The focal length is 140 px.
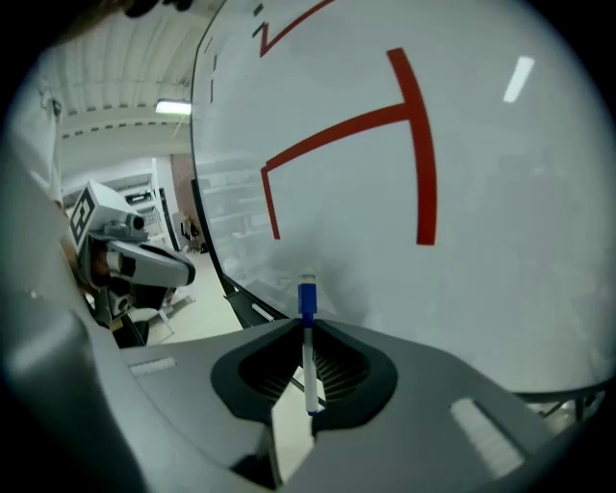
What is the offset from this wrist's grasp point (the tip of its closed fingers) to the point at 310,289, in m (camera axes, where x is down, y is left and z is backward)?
(-0.016, -0.008, -0.016)

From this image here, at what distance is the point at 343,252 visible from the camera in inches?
4.43

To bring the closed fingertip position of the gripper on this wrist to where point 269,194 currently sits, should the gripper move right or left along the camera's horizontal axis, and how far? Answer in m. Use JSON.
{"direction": "left", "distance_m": 0.036}

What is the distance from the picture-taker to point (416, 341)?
8.9 centimetres

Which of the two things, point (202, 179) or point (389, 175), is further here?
point (202, 179)

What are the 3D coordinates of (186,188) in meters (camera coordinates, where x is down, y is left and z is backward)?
(-2.135, 4.524, -4.206)

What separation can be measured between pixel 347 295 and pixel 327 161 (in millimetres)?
110

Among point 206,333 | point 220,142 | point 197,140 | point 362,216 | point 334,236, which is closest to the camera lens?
point 362,216

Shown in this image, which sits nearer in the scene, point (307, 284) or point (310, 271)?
point (307, 284)

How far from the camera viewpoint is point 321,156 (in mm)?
96

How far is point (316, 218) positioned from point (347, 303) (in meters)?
0.08

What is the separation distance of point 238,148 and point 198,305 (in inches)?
91.82

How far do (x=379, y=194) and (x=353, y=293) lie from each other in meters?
0.08

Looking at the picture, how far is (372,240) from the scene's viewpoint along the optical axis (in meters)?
0.09

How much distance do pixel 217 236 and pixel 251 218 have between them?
0.23 metres

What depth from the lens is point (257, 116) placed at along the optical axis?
0.401ft

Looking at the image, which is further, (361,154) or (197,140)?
(197,140)

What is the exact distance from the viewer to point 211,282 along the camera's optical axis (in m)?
2.28

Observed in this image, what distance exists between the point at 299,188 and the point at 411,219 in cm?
8.9

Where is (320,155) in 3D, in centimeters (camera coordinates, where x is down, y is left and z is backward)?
(-6.7, -0.9, -9.6)

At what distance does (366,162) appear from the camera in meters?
0.08

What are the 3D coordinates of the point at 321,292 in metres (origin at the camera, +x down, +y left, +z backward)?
(0.048, -0.013, -0.145)

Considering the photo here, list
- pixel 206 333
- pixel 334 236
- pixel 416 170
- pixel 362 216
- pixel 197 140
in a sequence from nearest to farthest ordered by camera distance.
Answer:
pixel 416 170
pixel 362 216
pixel 334 236
pixel 197 140
pixel 206 333

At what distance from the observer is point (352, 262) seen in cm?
11.0

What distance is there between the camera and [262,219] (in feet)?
0.57

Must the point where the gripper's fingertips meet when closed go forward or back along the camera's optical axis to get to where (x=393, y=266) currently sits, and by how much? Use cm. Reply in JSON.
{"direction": "back", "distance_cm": 1.8}

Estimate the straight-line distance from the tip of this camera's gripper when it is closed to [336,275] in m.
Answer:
0.04
